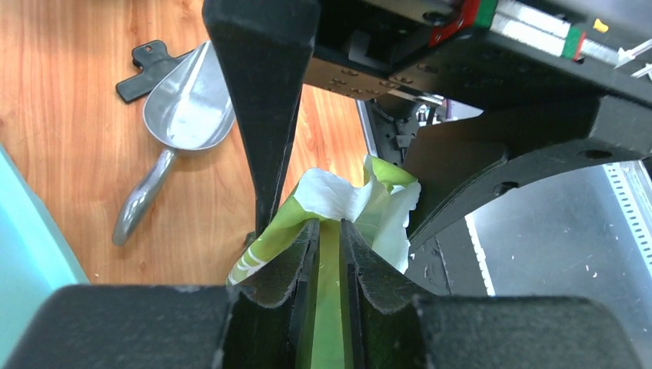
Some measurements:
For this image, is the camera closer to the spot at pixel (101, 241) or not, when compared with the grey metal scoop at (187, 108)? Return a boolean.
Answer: true
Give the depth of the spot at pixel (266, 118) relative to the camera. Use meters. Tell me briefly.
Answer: The depth is 0.100 m.
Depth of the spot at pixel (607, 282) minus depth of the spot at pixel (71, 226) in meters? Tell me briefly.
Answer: Just about 0.205 m.
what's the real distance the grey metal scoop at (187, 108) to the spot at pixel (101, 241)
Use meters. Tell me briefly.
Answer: Estimated: 0.154 m.
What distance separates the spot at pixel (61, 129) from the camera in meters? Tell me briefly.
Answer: 0.314 m or so.
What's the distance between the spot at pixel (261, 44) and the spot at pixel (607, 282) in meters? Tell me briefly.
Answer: I get 0.634 m.
